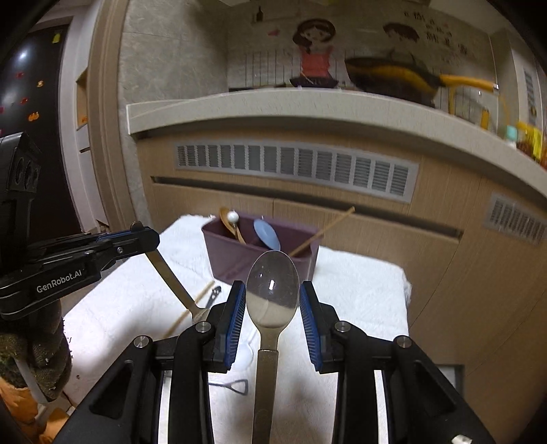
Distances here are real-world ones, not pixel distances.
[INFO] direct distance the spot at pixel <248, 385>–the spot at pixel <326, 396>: 10.1 centimetres.
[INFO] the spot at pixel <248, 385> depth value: 21.5 centimetres.
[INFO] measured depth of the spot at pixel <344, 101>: 29.2 centimetres.
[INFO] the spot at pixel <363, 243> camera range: 42.8 centimetres.
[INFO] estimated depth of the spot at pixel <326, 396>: 19.7 centimetres.
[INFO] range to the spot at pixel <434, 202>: 32.1 centimetres.
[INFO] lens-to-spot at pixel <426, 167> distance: 30.1 centimetres.
